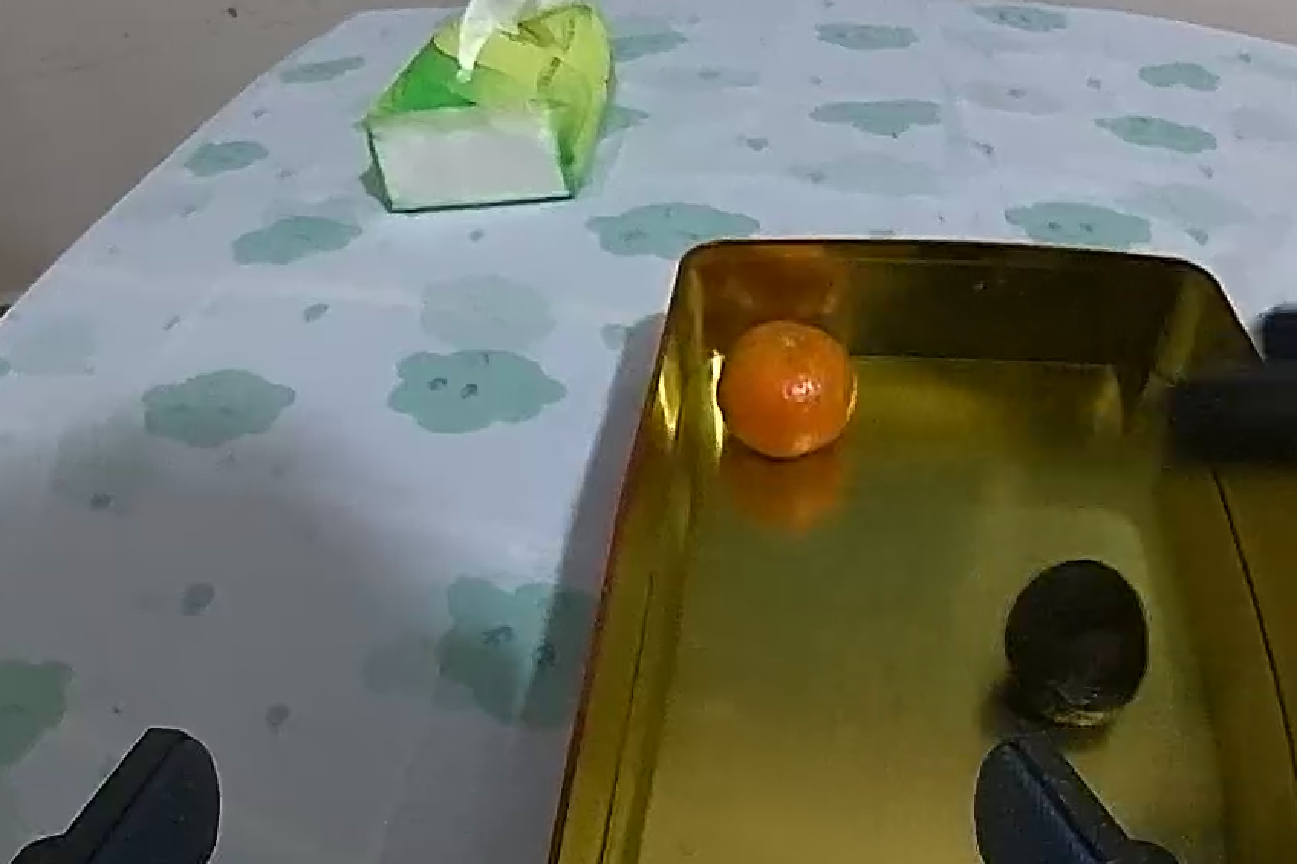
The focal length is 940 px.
Query: Moving sideways at a steady speed, the dark round fruit located at <1077, 630> would exit the picture quickest by heading which way, right or left?
Options: left | right
Result: right
Query: Is pulling the orange fruit located at <788, 375> to the right in the photo a way to move it away from the dark round fruit located at <1077, 630>?
Options: no | yes
Result: no
